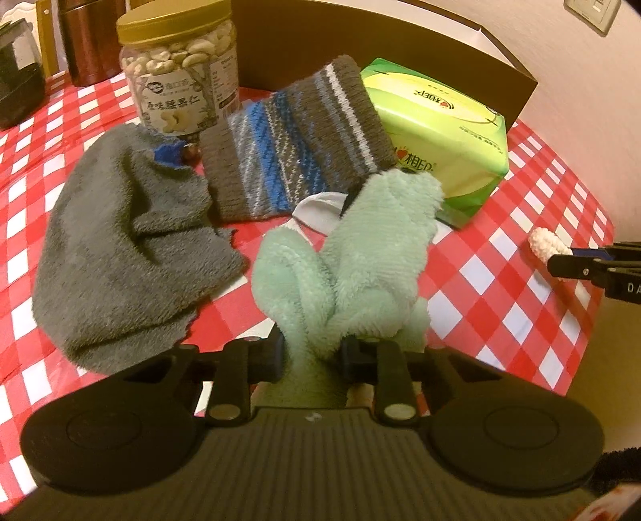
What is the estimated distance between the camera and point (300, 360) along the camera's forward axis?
0.359 ft

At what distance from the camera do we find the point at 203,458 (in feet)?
0.140

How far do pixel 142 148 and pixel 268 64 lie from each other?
0.165 meters

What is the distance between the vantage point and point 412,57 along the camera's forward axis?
0.242 meters

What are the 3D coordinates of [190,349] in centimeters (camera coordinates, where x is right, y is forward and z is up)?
(-3.9, 8.7, -3.0)

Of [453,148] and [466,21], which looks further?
[466,21]

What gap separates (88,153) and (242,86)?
0.197m

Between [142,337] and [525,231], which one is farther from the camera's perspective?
[525,231]

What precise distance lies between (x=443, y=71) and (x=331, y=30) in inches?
4.75

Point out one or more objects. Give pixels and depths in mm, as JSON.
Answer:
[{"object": "green towel", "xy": [353, 261], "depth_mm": 127}]

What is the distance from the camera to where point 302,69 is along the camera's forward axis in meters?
0.281

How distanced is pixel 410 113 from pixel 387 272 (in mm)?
125

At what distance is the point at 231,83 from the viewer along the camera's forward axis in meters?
0.217

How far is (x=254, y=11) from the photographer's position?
0.224 meters

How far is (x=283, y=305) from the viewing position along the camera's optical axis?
0.402ft

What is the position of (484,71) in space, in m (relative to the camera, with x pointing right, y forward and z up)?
(0.176, 0.228, 0.188)

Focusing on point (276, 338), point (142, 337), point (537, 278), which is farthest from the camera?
point (537, 278)

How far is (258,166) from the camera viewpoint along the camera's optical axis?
20.8 cm
